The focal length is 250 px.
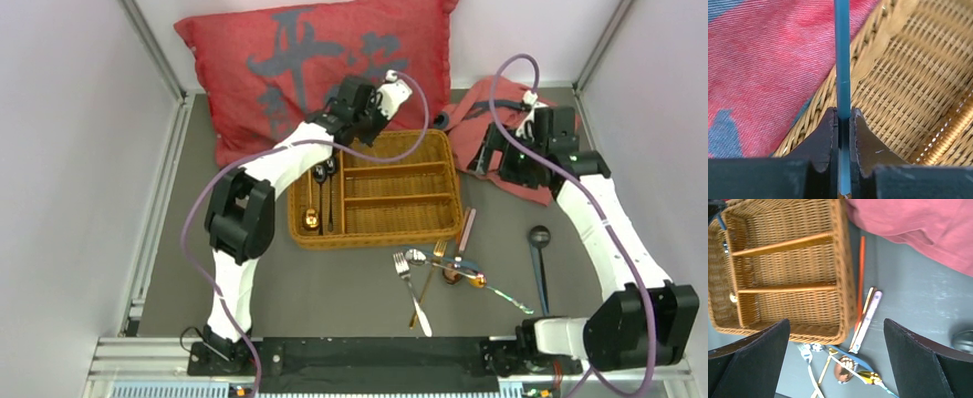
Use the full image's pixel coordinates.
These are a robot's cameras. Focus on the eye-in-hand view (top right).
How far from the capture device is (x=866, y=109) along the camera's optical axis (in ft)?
0.84

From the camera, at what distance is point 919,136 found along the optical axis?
24.5 cm

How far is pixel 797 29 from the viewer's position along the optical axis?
0.20 meters

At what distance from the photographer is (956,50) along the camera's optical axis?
234 mm

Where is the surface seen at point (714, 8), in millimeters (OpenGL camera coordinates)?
(-74, 54, -144)

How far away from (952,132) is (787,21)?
153mm

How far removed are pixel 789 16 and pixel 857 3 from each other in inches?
2.30

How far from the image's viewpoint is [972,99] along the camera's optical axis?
0.620ft

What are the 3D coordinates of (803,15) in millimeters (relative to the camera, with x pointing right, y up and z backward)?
(-30, 68, -199)

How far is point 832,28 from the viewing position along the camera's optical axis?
0.20 metres

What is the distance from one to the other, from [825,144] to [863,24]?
0.14m

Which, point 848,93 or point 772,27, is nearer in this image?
point 848,93

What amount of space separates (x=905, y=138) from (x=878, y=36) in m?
0.10

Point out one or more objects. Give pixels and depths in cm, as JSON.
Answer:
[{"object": "woven tray", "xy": [885, 24], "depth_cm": 20.1}, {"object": "slim blue utensil handle", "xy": [840, 24], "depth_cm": 9.8}, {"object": "red cushion", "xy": [731, 24], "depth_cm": 15.8}]

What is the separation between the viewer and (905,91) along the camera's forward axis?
24.6cm

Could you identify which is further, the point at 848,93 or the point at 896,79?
the point at 896,79

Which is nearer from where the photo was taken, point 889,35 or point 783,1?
point 783,1

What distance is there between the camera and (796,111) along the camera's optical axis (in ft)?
0.67
